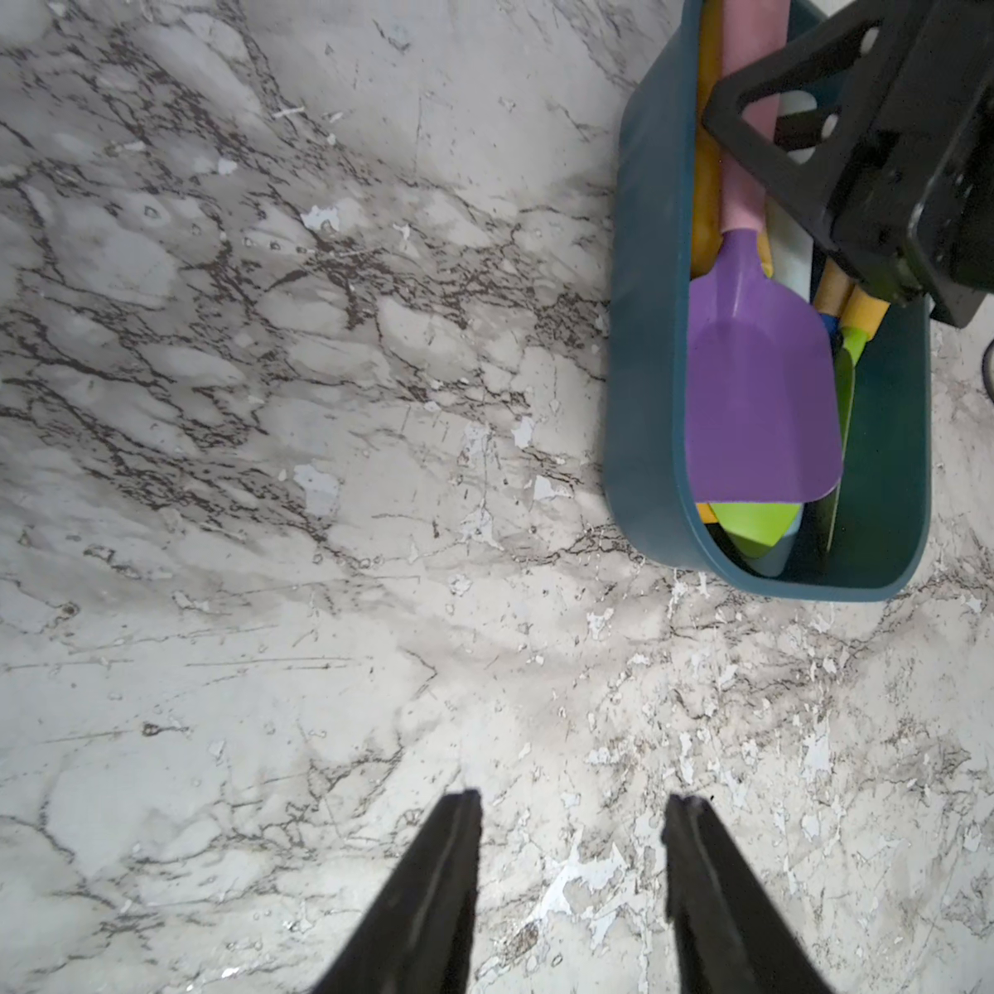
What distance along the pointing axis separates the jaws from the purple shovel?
about 14.1 cm
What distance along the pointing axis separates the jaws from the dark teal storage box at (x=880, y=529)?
about 18.1 cm
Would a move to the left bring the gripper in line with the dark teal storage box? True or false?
false
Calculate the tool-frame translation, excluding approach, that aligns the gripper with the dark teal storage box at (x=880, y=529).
15.5 cm right, 4.7 cm down
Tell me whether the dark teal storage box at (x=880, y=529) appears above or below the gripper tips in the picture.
above
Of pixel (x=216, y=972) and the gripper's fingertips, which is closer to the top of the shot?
the gripper's fingertips
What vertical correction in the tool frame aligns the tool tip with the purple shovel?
0.7 cm up
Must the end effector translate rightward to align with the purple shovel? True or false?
true
